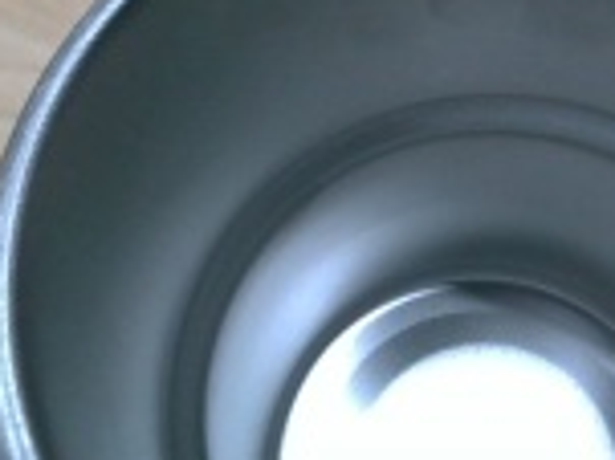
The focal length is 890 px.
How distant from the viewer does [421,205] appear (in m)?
0.099

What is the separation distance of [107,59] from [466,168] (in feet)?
0.147

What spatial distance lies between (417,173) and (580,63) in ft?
0.072

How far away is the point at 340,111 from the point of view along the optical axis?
87mm

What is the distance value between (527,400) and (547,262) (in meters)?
0.017

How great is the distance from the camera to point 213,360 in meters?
0.091

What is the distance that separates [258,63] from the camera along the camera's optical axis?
7.7cm

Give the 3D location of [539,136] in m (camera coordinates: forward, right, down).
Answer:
(0.091, 0.025, -0.010)

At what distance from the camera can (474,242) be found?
0.341 feet

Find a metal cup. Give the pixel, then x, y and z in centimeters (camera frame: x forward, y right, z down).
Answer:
(560, 234), at (10.0, 2.9, 0.1)

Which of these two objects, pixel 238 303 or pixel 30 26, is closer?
pixel 238 303

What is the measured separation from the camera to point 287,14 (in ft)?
0.244

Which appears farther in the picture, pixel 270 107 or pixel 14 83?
pixel 14 83

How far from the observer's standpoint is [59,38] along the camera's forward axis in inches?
7.18

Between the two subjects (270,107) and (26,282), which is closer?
(26,282)

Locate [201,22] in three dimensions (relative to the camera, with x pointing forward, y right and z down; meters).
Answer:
(0.070, -0.008, -0.016)

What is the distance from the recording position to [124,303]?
74mm

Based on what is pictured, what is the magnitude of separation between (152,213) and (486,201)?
0.040 meters
